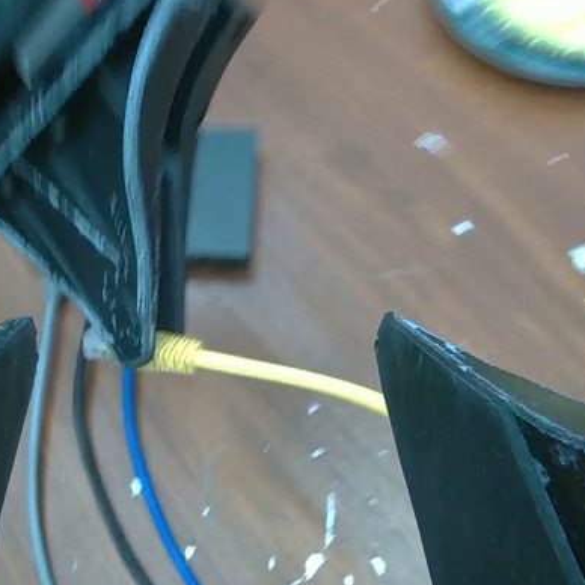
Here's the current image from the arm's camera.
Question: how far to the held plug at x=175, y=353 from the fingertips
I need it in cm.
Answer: Around 6.0cm, I'd say.

